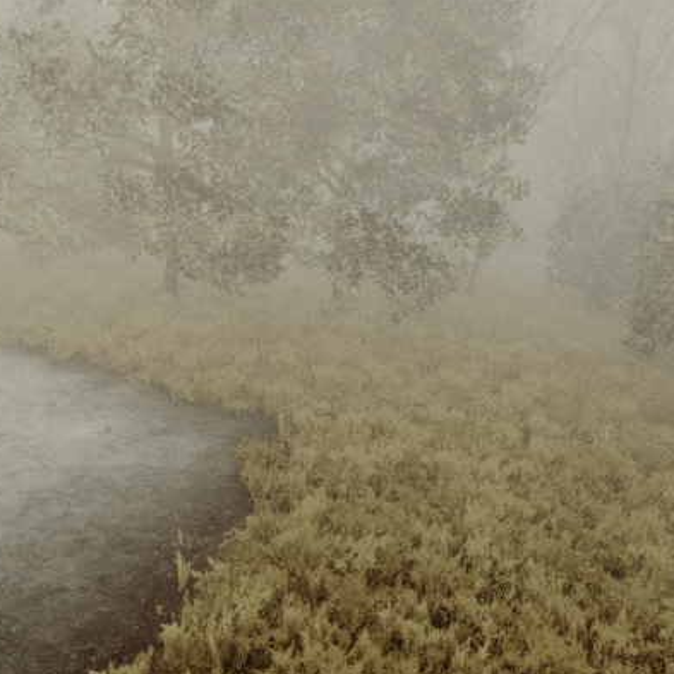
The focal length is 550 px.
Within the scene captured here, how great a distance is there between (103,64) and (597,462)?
458 inches

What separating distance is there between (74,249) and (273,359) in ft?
38.6

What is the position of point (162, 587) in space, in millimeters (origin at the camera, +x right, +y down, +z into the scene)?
(-1698, 2425, 5371)

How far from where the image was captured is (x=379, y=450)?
7665 mm

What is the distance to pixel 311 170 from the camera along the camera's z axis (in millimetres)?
14250

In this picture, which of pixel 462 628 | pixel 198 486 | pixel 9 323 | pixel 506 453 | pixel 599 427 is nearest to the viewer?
pixel 462 628

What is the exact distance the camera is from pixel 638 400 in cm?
1116

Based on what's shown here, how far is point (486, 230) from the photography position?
1466cm

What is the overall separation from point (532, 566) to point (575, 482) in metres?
2.23

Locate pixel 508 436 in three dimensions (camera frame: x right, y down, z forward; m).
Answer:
(2.73, 1.57, 8.79)

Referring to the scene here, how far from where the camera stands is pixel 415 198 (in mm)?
14554

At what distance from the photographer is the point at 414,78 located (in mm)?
14545

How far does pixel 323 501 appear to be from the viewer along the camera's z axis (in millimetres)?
6288

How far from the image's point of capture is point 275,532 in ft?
20.2

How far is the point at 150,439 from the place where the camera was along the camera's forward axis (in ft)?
27.4

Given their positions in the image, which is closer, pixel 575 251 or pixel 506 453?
pixel 506 453

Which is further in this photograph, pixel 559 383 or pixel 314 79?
pixel 314 79

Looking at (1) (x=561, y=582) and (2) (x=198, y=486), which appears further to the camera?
(2) (x=198, y=486)

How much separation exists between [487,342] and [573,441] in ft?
21.2

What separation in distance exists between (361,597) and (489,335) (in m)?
11.6

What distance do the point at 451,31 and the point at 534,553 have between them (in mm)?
11889

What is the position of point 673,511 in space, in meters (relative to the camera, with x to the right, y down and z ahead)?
(4.38, 2.27, 7.26)

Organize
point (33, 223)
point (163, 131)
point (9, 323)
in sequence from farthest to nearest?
point (163, 131) → point (9, 323) → point (33, 223)
